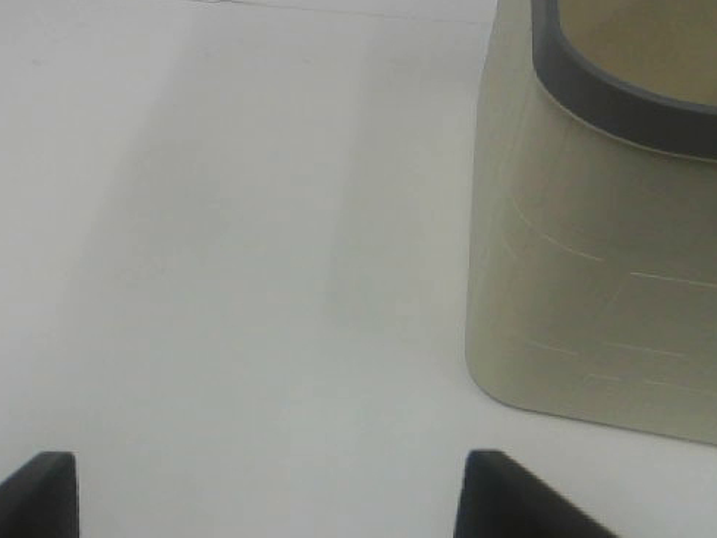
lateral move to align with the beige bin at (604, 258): Right by 144 millimetres
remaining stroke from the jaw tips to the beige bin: 189 millimetres
